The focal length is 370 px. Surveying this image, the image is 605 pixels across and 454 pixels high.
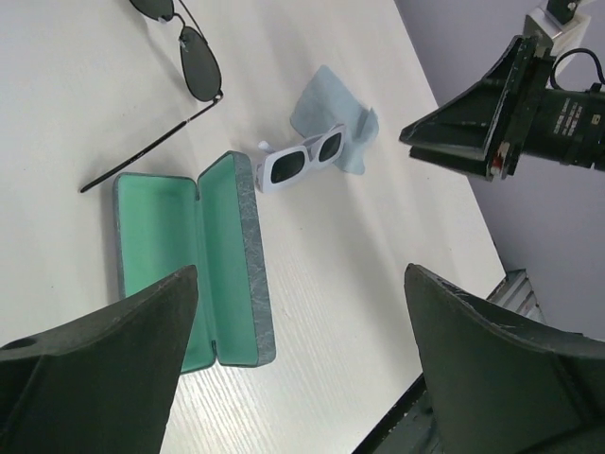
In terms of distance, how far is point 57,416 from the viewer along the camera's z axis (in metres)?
0.065

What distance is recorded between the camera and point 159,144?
1.017ft

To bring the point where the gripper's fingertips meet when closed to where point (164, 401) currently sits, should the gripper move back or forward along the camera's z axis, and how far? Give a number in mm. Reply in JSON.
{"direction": "back", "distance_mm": 36}

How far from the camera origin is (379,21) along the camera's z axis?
63.9 centimetres

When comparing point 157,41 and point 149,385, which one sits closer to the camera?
point 149,385

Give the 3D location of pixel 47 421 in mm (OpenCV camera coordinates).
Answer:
(-45, 33, 64)

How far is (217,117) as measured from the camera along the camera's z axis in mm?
374

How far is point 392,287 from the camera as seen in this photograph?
1.580ft

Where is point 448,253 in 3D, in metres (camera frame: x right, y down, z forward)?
(0.228, 0.037, 0.589)

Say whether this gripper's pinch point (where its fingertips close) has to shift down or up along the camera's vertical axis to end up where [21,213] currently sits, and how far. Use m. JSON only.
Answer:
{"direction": "up", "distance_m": 0.029}

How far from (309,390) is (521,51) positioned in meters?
0.352

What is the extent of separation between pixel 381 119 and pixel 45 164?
442mm

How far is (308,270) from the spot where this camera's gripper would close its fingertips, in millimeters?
252

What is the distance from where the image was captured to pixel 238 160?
280 mm

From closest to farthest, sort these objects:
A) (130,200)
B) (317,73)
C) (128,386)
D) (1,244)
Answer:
(128,386) < (1,244) < (130,200) < (317,73)

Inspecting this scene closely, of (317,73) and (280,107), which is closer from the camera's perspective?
(280,107)

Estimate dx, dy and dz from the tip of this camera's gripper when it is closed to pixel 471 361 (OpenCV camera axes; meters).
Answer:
(0.043, 0.015, -0.058)

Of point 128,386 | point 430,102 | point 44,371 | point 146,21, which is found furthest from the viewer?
point 430,102

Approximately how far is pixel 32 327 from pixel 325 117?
1.247 feet

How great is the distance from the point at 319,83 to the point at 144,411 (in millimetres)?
466

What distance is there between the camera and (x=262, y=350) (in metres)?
0.251

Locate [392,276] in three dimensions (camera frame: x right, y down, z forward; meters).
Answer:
(0.115, 0.061, 0.486)

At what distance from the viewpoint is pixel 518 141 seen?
0.299m

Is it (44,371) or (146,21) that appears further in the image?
(146,21)

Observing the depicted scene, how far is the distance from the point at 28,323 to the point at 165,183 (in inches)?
5.52

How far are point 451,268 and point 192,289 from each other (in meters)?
0.524

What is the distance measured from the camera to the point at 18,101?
267 mm
